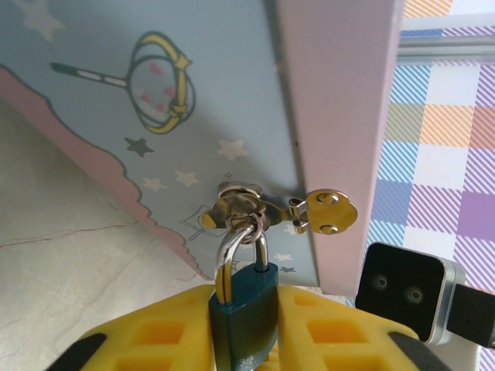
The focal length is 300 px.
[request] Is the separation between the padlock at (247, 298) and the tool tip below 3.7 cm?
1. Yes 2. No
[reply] 1
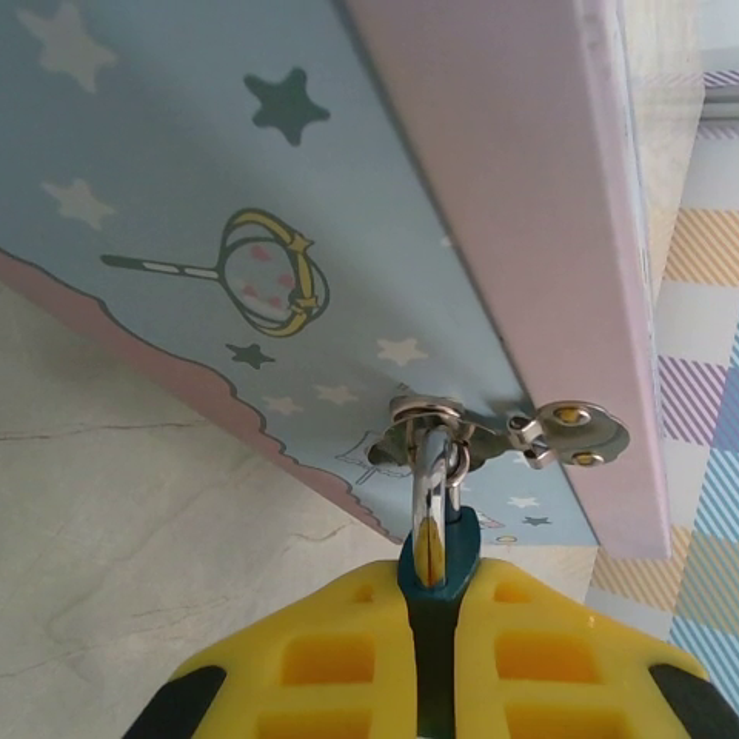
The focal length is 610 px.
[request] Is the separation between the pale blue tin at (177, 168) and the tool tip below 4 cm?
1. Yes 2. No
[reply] 2
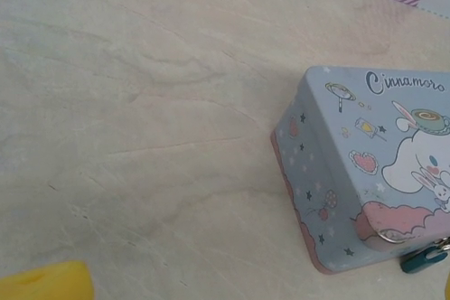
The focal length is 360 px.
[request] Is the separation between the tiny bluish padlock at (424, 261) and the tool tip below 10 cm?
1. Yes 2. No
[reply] 2
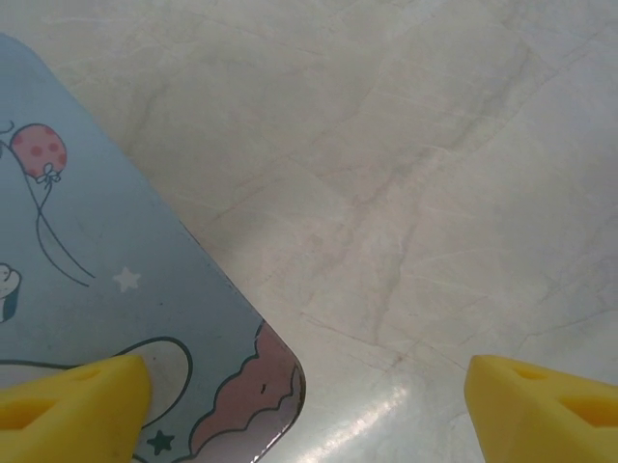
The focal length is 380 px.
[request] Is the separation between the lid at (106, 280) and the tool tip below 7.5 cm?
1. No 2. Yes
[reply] 2
